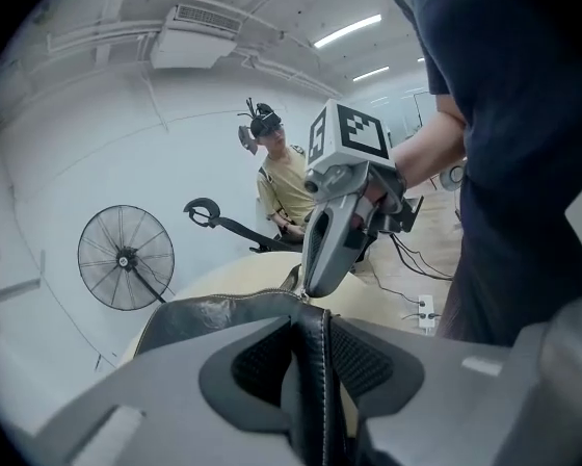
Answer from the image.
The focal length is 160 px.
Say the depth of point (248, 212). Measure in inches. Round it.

Roughly 82 inches.

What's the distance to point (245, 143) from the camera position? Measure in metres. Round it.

Roughly 1.30 metres.

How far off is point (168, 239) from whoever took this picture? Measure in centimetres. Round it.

Roughly 112 centimetres.

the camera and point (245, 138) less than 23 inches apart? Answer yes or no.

No.

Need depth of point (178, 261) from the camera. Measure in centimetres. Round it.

Roughly 137 centimetres.

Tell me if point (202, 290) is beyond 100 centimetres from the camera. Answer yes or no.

No.

